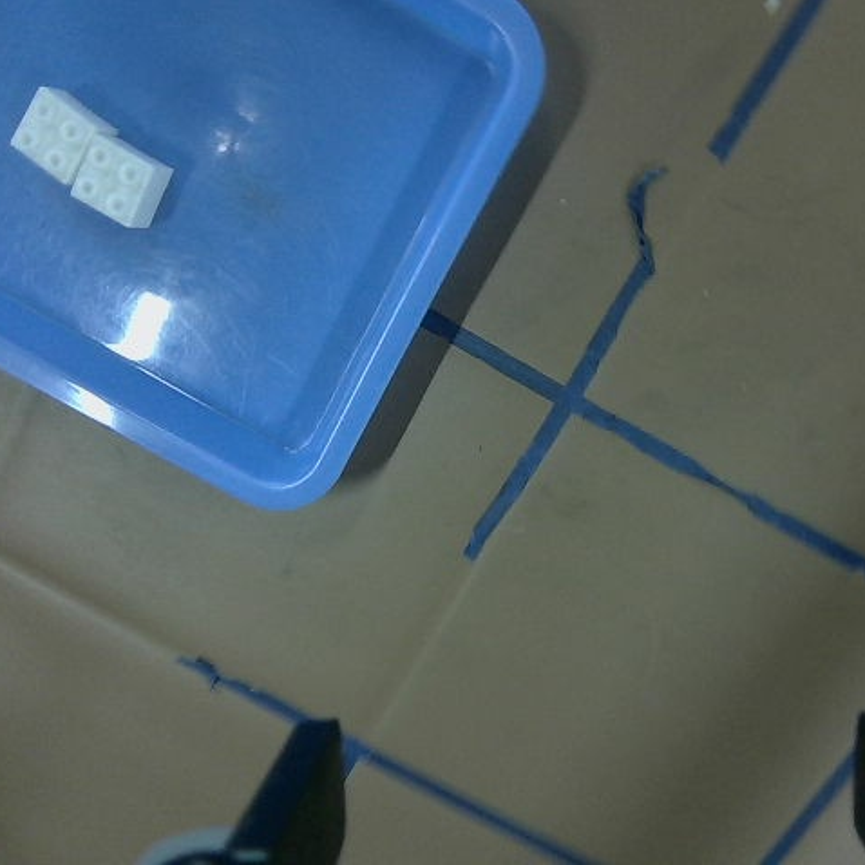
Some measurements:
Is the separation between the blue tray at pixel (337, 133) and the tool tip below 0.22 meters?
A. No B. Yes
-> A
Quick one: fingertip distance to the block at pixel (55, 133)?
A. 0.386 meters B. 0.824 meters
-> A
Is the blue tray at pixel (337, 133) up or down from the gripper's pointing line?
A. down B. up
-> B
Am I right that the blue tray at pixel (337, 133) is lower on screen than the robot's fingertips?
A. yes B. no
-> B
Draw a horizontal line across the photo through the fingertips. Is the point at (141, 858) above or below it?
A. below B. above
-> A
